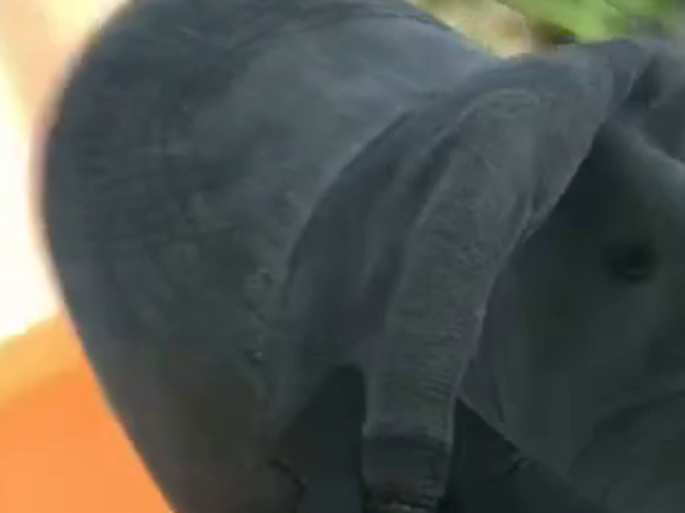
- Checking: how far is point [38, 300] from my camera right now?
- Close to 29.9 centimeters.
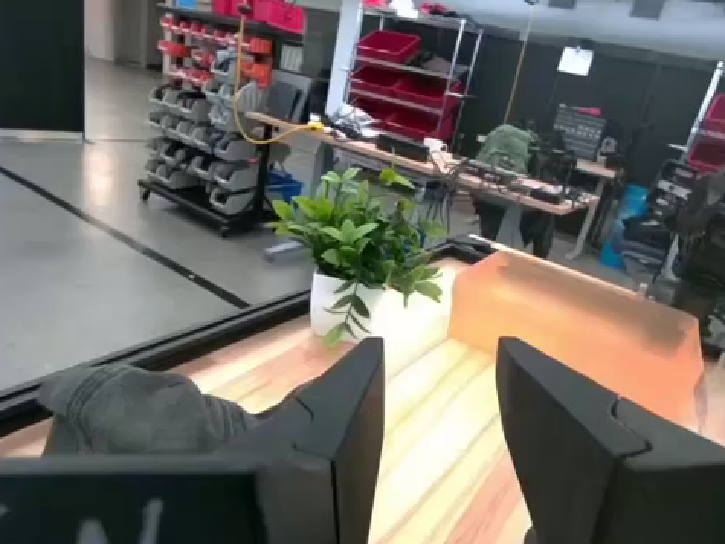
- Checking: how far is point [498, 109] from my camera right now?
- Close to 450.5 centimeters.
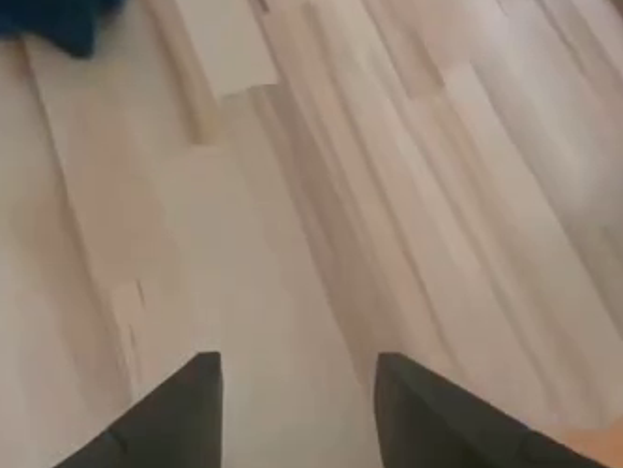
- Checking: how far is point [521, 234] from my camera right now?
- Close to 35.6 centimeters.
